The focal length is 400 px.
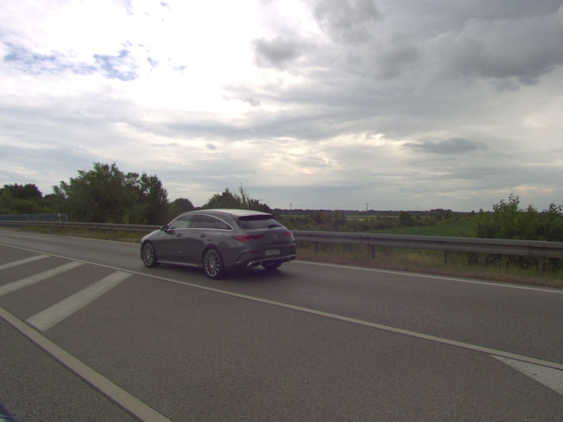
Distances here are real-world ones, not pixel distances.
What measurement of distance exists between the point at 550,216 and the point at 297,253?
22.0ft

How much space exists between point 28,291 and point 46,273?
2373mm

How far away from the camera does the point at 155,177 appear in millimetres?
33589

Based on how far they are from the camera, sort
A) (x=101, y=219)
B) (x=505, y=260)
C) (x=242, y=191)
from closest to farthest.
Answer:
(x=505, y=260) → (x=242, y=191) → (x=101, y=219)

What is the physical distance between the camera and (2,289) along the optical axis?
7829mm

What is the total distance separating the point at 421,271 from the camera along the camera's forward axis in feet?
28.3

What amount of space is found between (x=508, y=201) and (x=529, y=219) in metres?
0.78

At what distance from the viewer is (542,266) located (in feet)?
26.2

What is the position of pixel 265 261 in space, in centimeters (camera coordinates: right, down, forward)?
(-29, 88, 715)

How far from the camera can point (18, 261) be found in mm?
12421

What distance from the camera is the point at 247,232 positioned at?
7610mm

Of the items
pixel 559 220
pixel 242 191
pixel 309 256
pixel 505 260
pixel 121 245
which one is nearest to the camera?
pixel 309 256

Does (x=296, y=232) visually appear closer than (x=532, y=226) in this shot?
Yes

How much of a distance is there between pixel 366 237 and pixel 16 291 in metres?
7.63

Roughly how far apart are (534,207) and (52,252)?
1590cm

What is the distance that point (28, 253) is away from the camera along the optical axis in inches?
590

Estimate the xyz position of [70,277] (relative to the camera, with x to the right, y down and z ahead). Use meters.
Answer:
(-4.66, 1.42, 9.03)

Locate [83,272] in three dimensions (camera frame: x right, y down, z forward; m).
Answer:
(-4.76, 1.44, 9.83)

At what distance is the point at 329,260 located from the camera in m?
6.79

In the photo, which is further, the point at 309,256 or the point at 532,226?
the point at 532,226

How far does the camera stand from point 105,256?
13.3 metres

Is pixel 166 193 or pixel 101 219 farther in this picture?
pixel 166 193

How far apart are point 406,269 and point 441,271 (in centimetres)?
82
